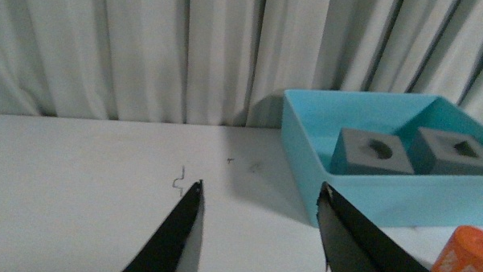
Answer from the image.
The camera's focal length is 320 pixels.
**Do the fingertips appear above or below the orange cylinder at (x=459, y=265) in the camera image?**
above

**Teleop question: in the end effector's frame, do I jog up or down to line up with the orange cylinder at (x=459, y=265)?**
down

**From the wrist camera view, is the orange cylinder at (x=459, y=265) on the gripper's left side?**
nope

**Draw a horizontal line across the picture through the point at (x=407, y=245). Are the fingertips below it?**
nope

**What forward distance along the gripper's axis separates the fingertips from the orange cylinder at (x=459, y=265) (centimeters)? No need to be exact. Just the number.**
14

